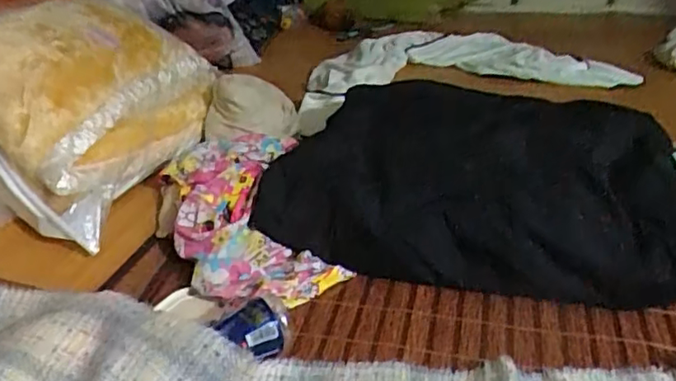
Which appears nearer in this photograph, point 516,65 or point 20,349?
point 20,349

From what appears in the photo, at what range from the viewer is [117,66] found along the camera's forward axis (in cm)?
92.8

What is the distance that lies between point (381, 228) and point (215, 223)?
0.22m

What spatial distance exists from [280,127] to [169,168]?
205 millimetres

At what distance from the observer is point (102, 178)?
2.848 feet

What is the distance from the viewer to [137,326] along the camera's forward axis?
63.2cm

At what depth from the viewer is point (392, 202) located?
795 millimetres

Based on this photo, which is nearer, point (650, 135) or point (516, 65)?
point (650, 135)

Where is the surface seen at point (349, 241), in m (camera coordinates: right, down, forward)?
(0.015, 0.066, 0.789)

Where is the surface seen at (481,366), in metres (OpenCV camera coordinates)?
(0.152, 0.186, 0.646)

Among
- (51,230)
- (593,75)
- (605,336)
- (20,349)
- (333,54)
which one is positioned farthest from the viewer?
(333,54)

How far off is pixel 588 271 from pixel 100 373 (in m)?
0.56

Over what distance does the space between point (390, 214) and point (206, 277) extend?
9.66 inches

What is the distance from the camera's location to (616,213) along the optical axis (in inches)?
29.25

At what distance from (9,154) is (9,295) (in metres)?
0.20

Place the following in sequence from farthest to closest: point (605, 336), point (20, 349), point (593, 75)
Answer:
point (593, 75) → point (605, 336) → point (20, 349)

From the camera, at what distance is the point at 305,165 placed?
861 millimetres

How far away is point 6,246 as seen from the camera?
0.79 meters

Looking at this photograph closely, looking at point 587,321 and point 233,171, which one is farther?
point 233,171

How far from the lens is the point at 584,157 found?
29.73 inches

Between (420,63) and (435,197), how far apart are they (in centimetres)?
63.4

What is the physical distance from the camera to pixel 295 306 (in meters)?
0.76

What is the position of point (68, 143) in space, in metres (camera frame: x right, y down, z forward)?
(-0.353, -0.061, 0.801)
